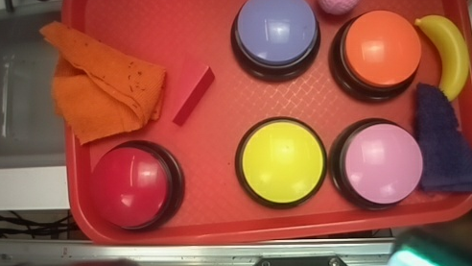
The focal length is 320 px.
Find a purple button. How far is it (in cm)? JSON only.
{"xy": [276, 23], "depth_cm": 27.7}
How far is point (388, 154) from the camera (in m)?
0.269
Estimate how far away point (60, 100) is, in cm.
27.5
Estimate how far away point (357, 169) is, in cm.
27.1
